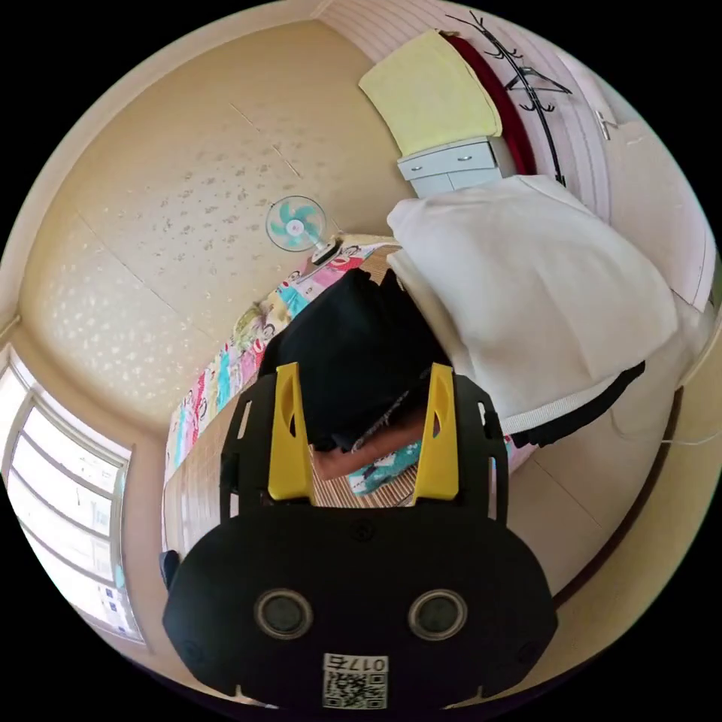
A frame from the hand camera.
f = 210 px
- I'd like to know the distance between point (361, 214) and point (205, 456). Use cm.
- Measured in 3D, the distance from point (361, 214) to point (205, 456) is 160 centimeters.
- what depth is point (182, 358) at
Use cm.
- Point (182, 358) appears at a camera distance of 121 centimeters.
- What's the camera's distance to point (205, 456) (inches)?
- From where the picture was taken, point (205, 456) is about 28 inches away.
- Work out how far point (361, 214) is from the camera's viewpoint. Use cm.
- Along the camera's viewing axis, point (361, 214) is 117 centimeters out.
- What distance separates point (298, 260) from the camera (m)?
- The camera sees point (298, 260) at a depth of 1.26 meters.
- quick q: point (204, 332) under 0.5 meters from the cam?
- no
